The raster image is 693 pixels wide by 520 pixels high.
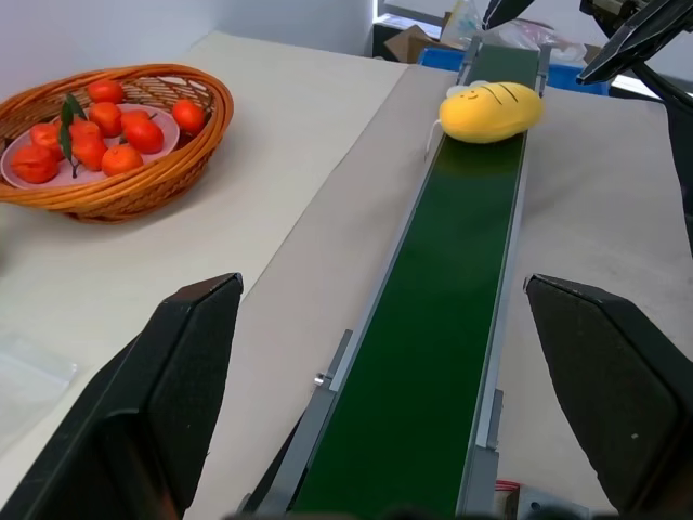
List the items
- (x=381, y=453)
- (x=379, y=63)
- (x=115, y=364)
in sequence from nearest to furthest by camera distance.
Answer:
(x=115, y=364), (x=381, y=453), (x=379, y=63)

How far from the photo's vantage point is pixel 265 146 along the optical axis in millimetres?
529

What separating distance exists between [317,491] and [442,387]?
0.09 m

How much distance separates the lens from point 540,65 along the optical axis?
52.6 cm

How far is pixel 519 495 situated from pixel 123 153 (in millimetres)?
451

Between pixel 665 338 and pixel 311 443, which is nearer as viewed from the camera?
pixel 665 338

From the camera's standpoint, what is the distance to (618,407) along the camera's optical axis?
7.0cm

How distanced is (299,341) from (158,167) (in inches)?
8.00

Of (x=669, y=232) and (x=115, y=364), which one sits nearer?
(x=115, y=364)

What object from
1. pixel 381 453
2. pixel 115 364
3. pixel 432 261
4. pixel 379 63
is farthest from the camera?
pixel 379 63

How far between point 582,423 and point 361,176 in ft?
1.42

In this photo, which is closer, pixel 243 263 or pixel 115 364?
pixel 115 364

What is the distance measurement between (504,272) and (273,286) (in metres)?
0.20

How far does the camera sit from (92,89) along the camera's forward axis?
510 mm

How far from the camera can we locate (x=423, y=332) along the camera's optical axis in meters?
0.27

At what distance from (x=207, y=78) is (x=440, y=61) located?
0.54 meters

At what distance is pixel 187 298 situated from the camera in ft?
0.26

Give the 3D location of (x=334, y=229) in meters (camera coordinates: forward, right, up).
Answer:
(0.431, -0.011, 0.034)

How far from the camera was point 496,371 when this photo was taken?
251 millimetres

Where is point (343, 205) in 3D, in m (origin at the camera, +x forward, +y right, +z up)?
(0.455, -0.002, 0.061)

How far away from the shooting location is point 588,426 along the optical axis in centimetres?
7.7

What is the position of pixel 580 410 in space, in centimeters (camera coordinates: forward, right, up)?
(8.0, 4.5, -2.8)

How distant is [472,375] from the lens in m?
0.25
